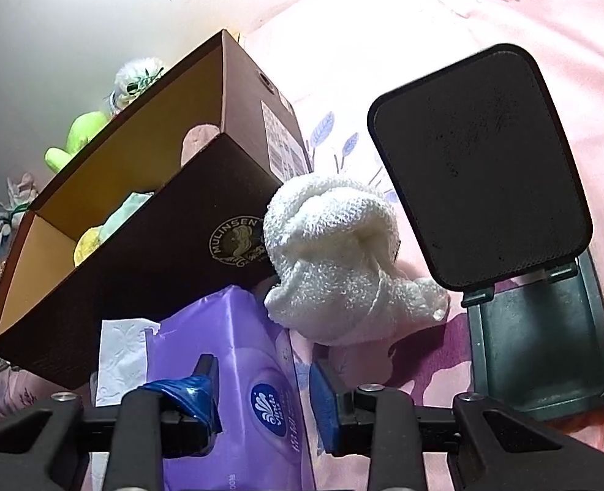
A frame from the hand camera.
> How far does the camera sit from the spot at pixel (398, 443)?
Around 2.9 inches.
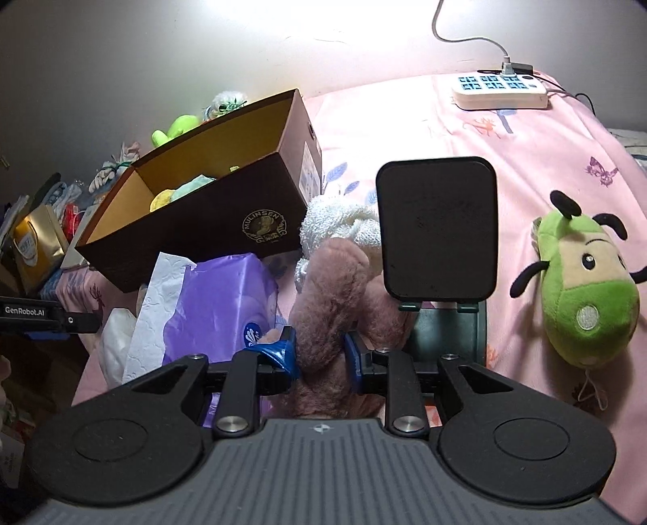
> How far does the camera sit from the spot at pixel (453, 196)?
Around 6.1 inches.
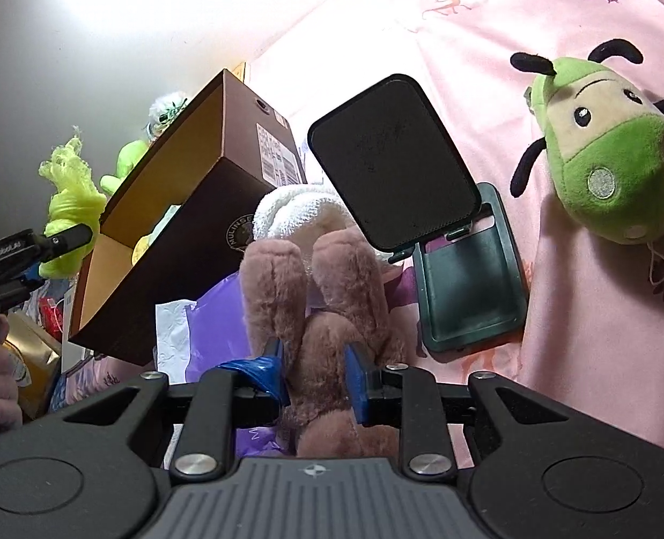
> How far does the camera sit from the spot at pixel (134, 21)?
Around 22.3 inches.
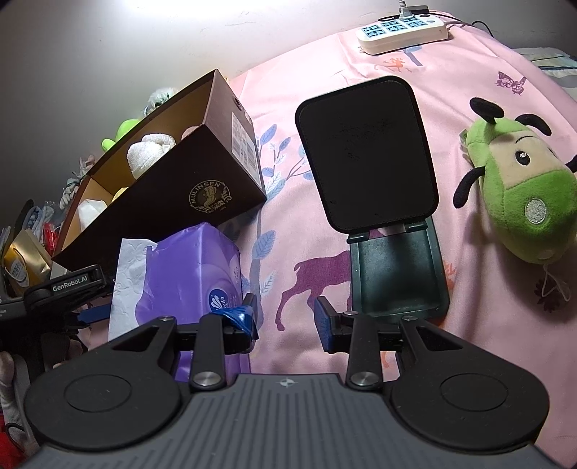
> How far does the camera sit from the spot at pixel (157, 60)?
Around 21.0 inches.
